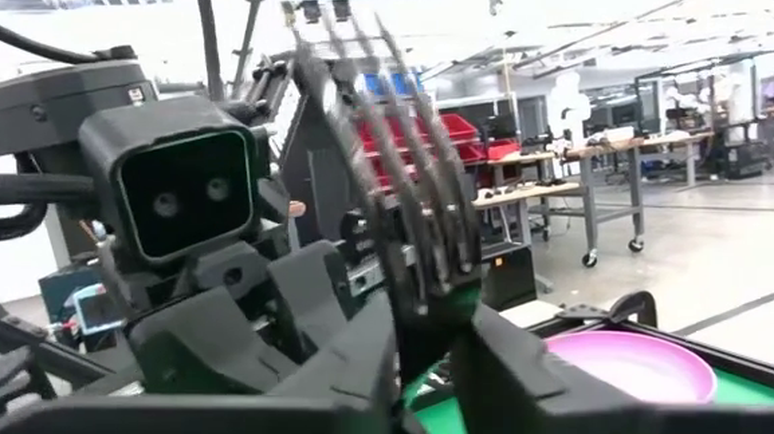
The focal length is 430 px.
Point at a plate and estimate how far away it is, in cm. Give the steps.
Pixel: (656, 370)
Endpoints: (559, 336), (714, 392)
Size in the image = √((714 − 559)² + (392 − 336)²) = 165 px
Actual size ≈ 17.6 cm
Depth = focal length × actual size / size in the image = 430 × 17.6 / 165 = 45.9 cm
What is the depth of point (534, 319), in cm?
69.9
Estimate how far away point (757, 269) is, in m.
2.806
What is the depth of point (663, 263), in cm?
323.6
